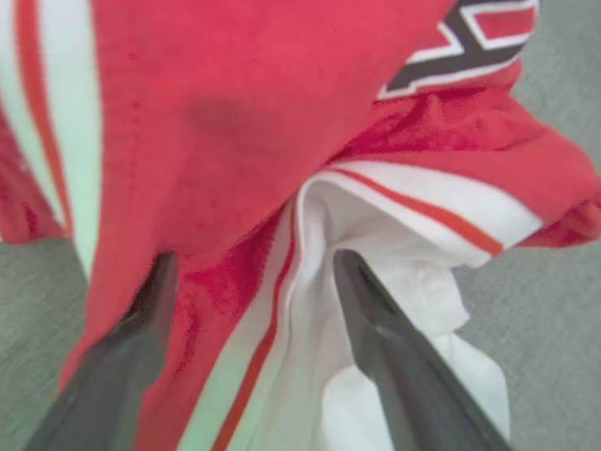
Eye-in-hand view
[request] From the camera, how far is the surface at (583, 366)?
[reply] approximately 17.2 centimeters
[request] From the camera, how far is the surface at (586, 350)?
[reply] approximately 17.4 centimeters
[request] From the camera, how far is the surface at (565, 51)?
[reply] approximately 19.9 centimeters
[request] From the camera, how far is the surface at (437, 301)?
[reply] approximately 13.5 centimeters
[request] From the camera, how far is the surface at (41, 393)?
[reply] approximately 10.7 centimeters
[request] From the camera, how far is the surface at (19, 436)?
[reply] approximately 10.3 centimeters
